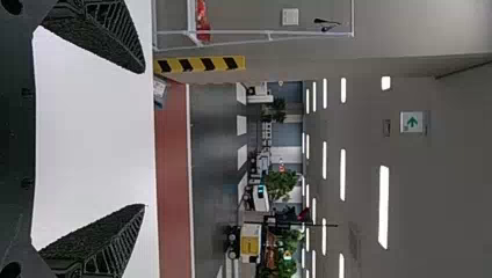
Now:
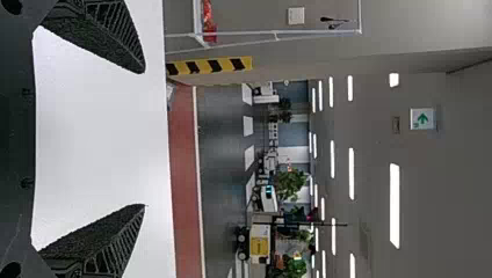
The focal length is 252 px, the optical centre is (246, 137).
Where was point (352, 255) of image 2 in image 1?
[341, 255]
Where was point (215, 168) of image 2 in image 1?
[206, 167]
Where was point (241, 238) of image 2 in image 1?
[232, 237]
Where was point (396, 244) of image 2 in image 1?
[384, 245]
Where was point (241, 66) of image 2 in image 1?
[235, 65]
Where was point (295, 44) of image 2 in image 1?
[288, 45]
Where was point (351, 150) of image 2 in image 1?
[343, 151]
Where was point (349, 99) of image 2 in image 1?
[343, 100]
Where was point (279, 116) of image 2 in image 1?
[272, 116]
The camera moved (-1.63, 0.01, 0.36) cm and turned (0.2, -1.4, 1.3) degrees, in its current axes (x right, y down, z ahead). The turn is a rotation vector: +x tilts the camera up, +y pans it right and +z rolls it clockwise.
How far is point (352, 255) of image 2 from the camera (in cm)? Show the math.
Same point in image 1: (341, 255)
Lens distortion: small
With the camera's turn undone = (341, 255) rotated by (-0.2, 1.4, -1.3) degrees = (351, 255)
Parallax in x = 351 - 352 = -1 px, too small to triangulate
Depth by eye: about 611.2 cm
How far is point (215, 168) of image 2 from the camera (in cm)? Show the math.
Same point in image 1: (206, 167)
Lens distortion: small
With the camera's turn undone = (206, 167) rotated by (-0.2, 1.4, -1.3) degrees = (213, 169)
Parallax in x = 213 - 215 = -2 px, too small to triangulate
Depth by eye: about 399.6 cm
